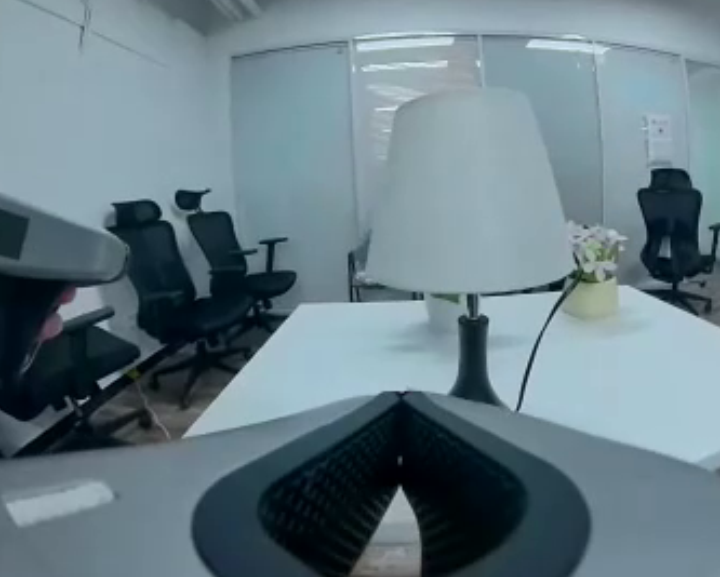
- What's the camera's distance to the spot at pixel (277,301), in meters?
- 2.89 metres.
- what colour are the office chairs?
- black
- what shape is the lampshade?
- tapered cylinder, wider at the bottom
- How far away from the viewer does the lamp at (465,193) sit, in meters?
- 0.23 metres.
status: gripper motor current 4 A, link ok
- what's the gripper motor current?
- 4 A
- Guess how far the spot at pixel (489,176) is from the lens. Give it in meters.
- 0.23 metres.
- Camera-to-spot at pixel (228,42) range, in meters?
- 2.31 metres.
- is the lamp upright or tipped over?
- upright
